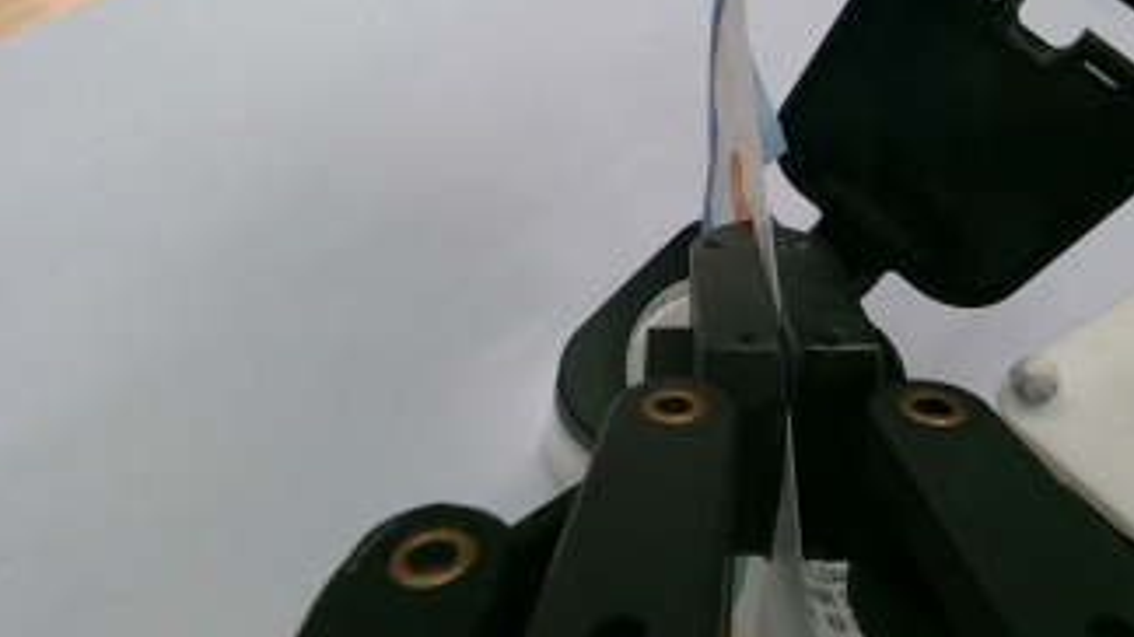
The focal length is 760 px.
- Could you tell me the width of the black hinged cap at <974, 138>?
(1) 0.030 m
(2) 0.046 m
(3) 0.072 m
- (3)
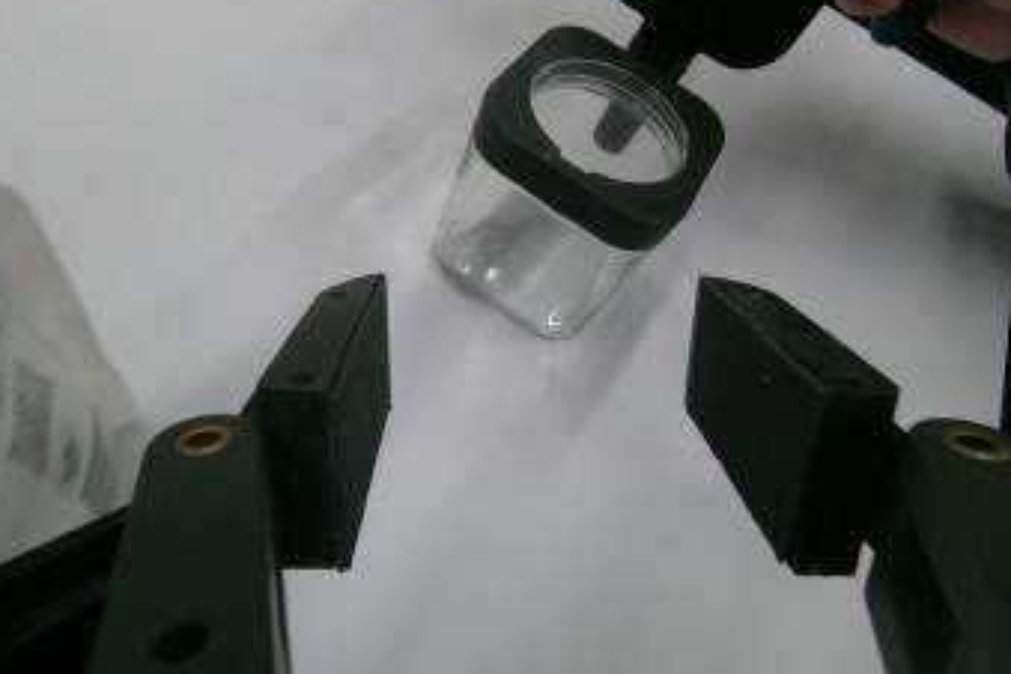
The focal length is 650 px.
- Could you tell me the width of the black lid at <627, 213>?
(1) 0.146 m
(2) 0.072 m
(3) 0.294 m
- (2)
